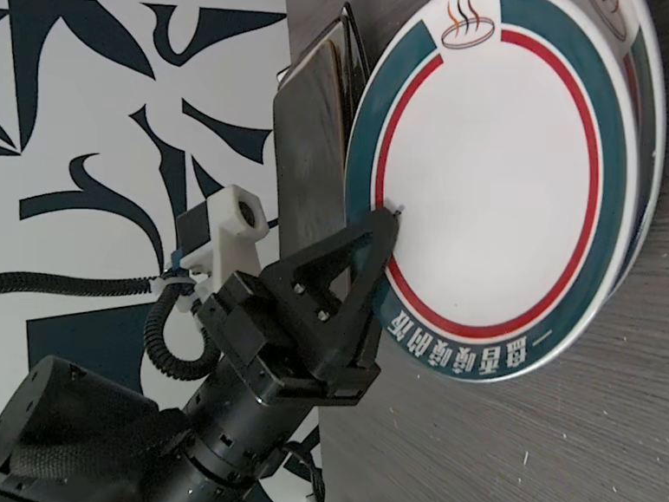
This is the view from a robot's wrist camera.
Q: Which one is closer up, the spot at pixel (422, 255) or the spot at pixel (38, 305)?
A: The spot at pixel (422, 255)
Q: What's the camera's distance to the spot at pixel (443, 215)?
A: Approx. 0.324m
Q: I'm wondering how far the spot at pixel (40, 488) is from the spot at pixel (134, 77).
A: Approx. 0.506m
